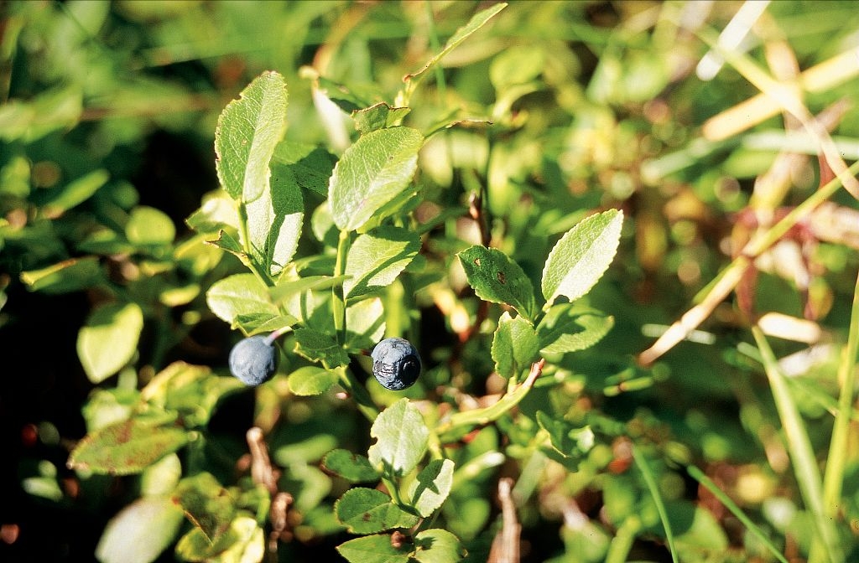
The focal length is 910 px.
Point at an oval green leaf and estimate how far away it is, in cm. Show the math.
Position in the image: (126, 447)
Edge pixels: (69, 458), (187, 435)
Span in the image = sqrt((187 - 69)**2 + (458 - 435)**2) = 120 px
True span ~ 2.1 cm
Distance from the camera = focal length * true span / span in the image = 910 * 2.1 / 120 = 15.9 cm
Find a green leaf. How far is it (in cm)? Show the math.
Position in the image: (251, 136)
Edge pixels: (234, 198), (270, 71)
Span in the image = sqrt((270 - 234)**2 + (198 - 71)**2) = 132 px
True span ~ 2.0 cm
Distance from the camera = focal length * true span / span in the image = 910 * 2.0 / 132 = 13.8 cm
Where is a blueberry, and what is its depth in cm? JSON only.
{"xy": [396, 363], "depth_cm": 13.4}
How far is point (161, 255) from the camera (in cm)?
17.6
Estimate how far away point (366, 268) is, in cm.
13.5
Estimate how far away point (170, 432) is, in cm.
16.1
